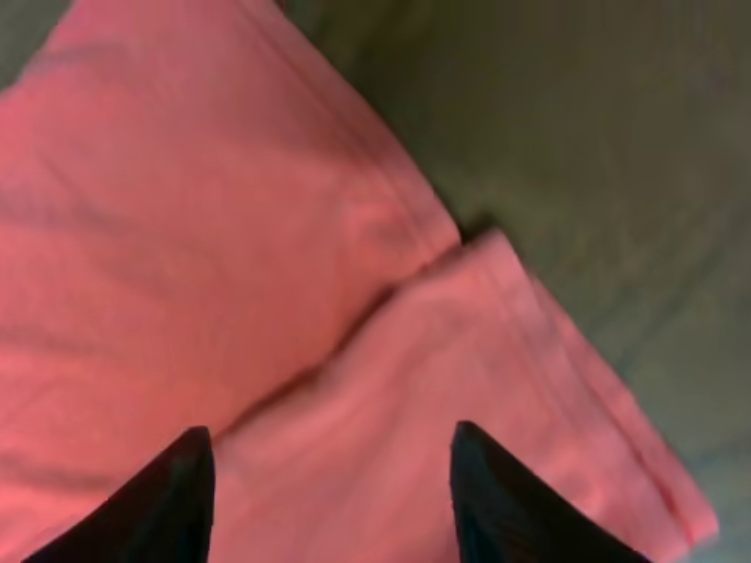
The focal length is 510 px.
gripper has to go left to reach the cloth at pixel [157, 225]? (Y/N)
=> Y
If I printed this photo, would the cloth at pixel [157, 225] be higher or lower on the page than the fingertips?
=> higher
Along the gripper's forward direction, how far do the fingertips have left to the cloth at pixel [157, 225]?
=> about 0.163 m
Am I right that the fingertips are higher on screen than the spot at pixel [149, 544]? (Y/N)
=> Y
